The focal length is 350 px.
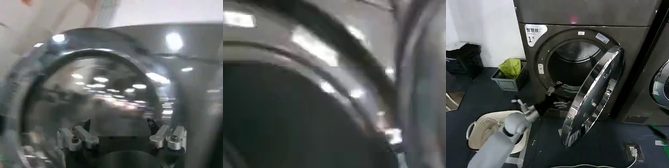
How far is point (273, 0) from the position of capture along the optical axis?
476 mm

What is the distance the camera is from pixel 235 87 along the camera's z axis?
0.43 metres

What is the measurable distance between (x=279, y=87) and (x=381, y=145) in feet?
0.60

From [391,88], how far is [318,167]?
6.94 inches

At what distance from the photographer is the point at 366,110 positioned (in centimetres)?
54.1

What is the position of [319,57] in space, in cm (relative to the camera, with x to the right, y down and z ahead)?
(-1.9, -3.7, 50.9)

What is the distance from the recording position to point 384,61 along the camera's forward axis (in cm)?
59.4

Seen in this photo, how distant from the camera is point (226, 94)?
16.55 inches

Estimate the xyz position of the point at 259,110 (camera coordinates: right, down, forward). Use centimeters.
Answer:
(-9.1, 3.4, 45.2)

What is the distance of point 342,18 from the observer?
1.800ft

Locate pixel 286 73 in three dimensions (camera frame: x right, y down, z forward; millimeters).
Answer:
(-60, -13, 466)

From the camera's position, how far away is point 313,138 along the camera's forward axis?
0.50 meters

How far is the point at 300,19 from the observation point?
19.82 inches

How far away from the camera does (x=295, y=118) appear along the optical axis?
0.48 metres
